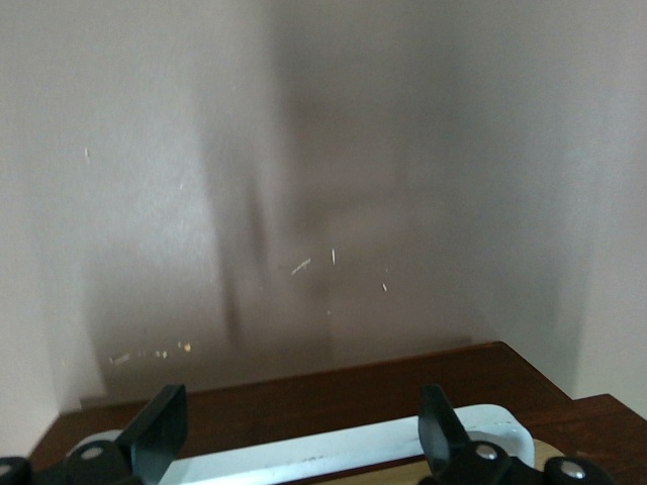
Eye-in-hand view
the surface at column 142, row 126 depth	23.8 cm
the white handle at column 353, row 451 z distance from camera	15.9 cm
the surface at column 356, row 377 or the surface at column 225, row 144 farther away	the surface at column 356, row 377
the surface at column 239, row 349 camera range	28.7 cm
